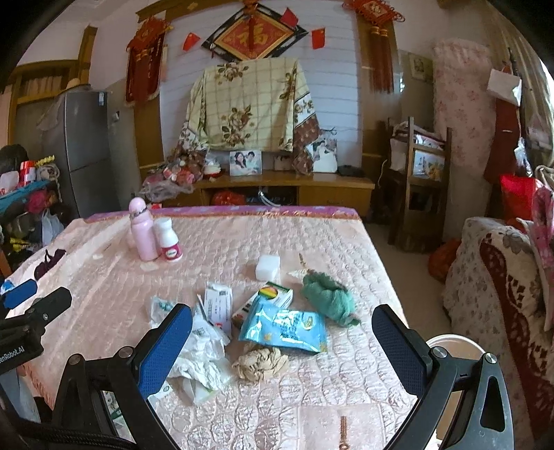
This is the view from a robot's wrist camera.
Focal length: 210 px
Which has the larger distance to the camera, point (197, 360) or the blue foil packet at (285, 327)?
The blue foil packet at (285, 327)
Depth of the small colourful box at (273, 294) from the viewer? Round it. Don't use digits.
Thirty-five centimetres
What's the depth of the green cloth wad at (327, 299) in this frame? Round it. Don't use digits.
Thirty-two centimetres
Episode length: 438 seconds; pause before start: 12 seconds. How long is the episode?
438 seconds
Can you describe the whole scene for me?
A table with a pale floral cloth stands in a furnished room, with crumpled items and a blue packet grouped in its middle and pink and white bottles near its far left side. Behind it are a wooden bench, a grey refrigerator, and a wall hung with a patterned garment and red decorations. Dark gripper fingers with blue pads reach in from the edges of the view.
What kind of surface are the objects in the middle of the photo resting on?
They are on a table covered with a pale, floral-patterned cloth.
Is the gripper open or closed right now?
The gripper is open, with its dark, blue-tipped fingers spread apart.
